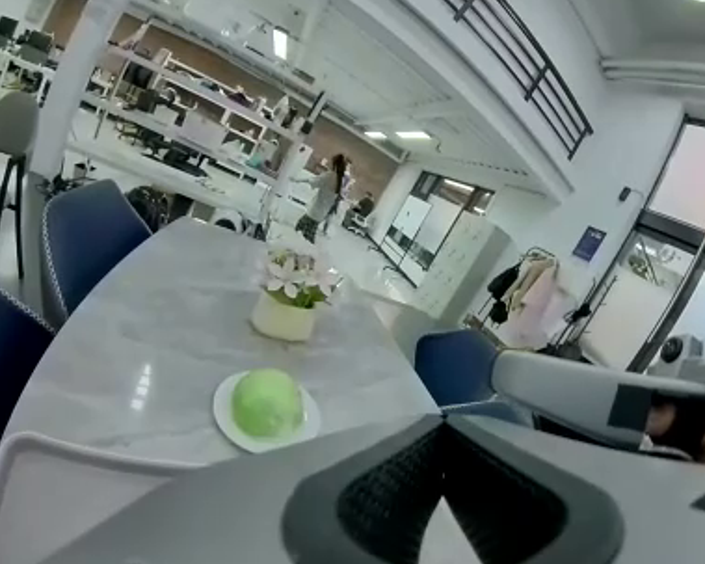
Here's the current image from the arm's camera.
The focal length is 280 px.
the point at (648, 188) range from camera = 6.8 feet
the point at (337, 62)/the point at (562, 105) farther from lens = The point at (337, 62)
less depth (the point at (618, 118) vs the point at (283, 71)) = The point at (283, 71)
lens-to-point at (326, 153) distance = 18.2 feet
